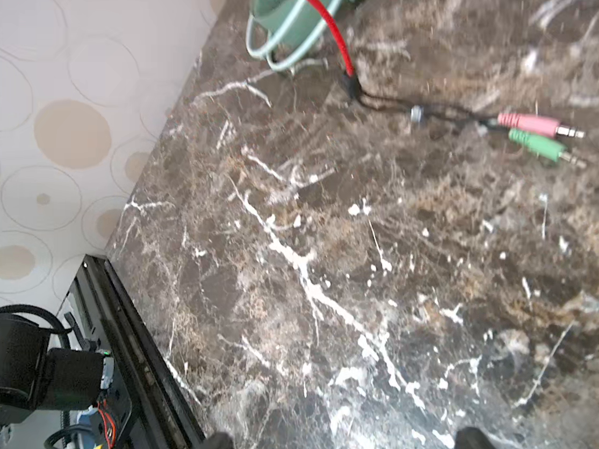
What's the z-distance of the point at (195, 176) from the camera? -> 0.51m.
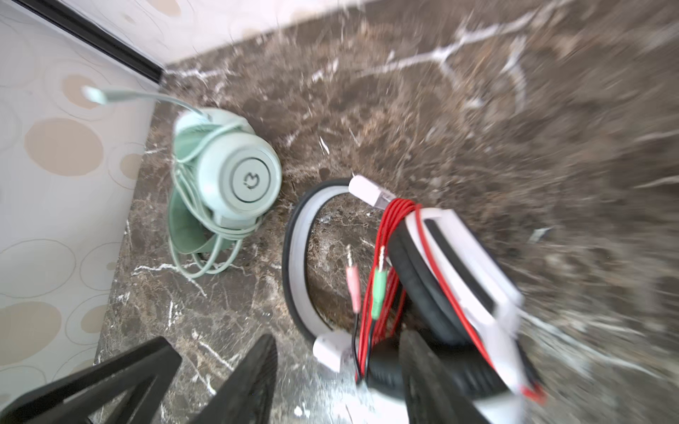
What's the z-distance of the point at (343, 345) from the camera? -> 0.22m.
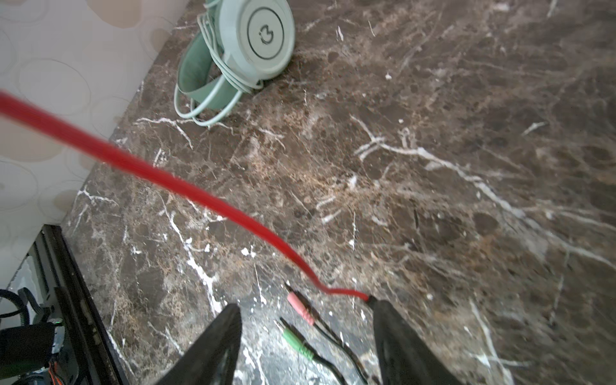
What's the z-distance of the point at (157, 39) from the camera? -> 0.56m.
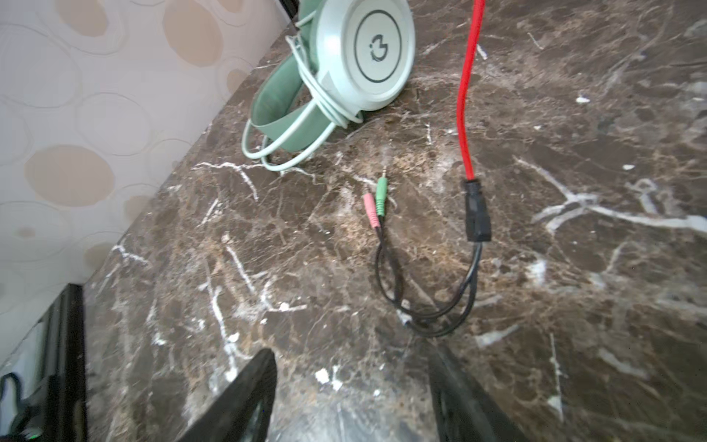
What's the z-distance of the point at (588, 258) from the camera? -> 0.13m.
